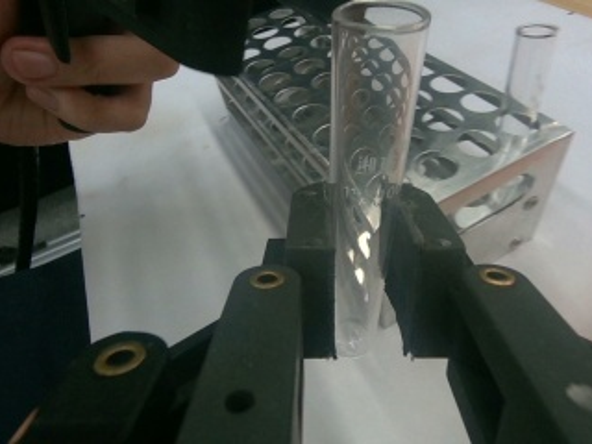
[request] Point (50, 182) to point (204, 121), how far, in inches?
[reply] About 44.4in.
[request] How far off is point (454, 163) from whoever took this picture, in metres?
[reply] About 0.163m.
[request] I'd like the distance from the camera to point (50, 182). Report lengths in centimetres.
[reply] About 127.9cm.
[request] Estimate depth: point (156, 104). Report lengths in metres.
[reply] About 0.399m.
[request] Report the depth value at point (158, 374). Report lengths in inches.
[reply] About 2.2in.
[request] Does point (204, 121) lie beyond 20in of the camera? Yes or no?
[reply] No.
